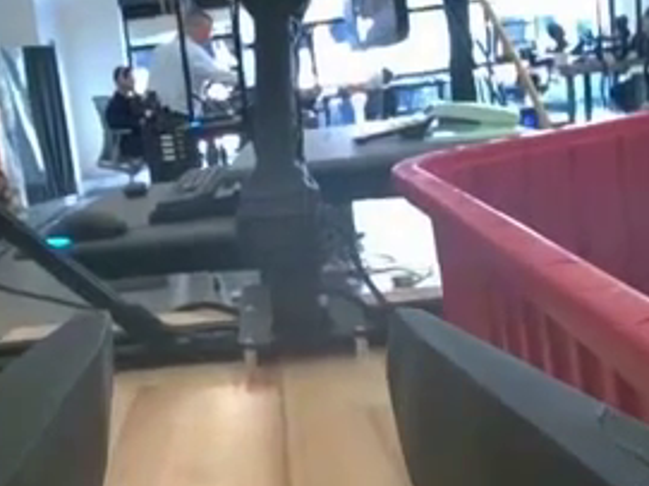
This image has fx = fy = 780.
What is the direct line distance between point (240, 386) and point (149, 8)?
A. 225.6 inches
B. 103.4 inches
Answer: A. 225.6 inches
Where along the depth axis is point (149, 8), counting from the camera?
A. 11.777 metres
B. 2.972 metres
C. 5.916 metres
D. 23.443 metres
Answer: C. 5.916 metres
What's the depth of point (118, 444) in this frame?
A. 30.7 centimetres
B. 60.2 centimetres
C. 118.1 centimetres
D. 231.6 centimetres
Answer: B. 60.2 centimetres
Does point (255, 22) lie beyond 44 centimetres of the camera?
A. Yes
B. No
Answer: A. Yes
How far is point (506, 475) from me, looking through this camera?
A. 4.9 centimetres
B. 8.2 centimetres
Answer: B. 8.2 centimetres
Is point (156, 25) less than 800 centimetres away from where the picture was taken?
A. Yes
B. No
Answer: A. Yes
